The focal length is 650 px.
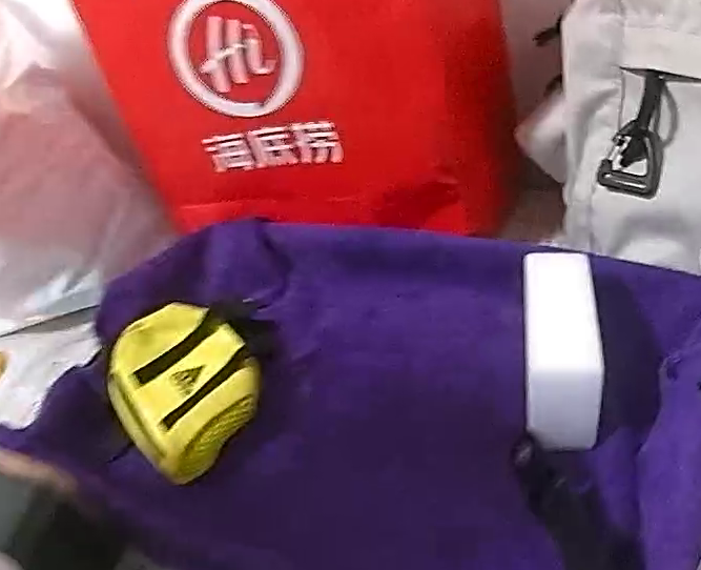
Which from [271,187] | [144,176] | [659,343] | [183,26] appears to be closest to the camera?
[659,343]

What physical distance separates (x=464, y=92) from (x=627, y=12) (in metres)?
0.099

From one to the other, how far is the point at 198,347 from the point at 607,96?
0.259 m

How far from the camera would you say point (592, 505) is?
22.8cm

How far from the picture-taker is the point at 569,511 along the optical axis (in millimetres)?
228

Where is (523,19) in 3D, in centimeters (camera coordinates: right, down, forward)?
(10.7, -18.7, 40.6)

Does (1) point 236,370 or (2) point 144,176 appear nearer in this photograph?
(1) point 236,370

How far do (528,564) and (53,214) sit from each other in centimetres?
38.5

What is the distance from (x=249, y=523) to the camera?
281 millimetres

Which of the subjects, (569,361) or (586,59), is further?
(586,59)

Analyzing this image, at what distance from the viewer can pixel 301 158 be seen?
384 millimetres

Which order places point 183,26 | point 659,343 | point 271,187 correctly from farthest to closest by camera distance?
point 271,187 > point 183,26 > point 659,343

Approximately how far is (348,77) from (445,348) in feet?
0.506

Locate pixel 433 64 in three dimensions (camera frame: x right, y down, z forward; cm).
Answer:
(3.7, -11.4, 31.6)

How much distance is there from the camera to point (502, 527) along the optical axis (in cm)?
24.3

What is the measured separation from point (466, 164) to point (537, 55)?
0.390 ft

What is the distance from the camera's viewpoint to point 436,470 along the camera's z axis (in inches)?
10.82

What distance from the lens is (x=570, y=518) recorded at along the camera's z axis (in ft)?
0.739

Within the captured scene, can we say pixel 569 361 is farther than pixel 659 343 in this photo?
No

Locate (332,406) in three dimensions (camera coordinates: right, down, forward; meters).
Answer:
(-0.009, 0.061, 0.324)

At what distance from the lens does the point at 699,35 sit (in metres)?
0.263

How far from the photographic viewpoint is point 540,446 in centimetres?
25.8

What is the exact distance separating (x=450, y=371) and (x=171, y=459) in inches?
5.72
